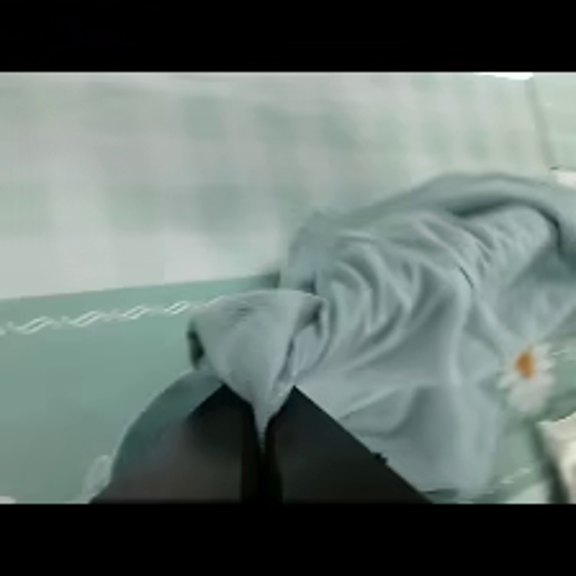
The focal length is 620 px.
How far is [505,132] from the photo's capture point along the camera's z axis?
781 mm

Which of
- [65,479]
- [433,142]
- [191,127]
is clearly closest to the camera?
[65,479]

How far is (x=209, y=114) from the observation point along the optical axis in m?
0.512

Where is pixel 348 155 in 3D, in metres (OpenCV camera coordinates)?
(0.078, -0.139, 0.602)

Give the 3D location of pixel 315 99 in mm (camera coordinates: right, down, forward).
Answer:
(45, -190, 590)

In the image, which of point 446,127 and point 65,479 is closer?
point 65,479

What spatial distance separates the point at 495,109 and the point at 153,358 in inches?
22.66

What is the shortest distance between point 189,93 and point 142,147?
0.071 meters

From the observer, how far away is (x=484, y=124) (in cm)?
75.7

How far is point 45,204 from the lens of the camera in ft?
1.356

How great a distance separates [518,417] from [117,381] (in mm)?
470

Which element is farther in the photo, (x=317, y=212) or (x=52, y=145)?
(x=317, y=212)

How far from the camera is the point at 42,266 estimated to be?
0.403m

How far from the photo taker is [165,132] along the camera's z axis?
1.583 ft

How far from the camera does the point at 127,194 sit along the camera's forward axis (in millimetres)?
452

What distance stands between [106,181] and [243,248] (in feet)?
0.396

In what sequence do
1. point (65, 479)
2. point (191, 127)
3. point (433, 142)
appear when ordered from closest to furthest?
1. point (65, 479)
2. point (191, 127)
3. point (433, 142)

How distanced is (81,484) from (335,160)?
368 mm

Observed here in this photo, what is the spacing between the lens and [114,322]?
16.69 inches

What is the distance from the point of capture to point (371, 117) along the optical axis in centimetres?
63.4

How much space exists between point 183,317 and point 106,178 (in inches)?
4.51

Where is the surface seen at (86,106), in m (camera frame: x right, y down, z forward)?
(-0.132, -0.139, 0.447)

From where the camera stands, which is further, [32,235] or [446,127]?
[446,127]
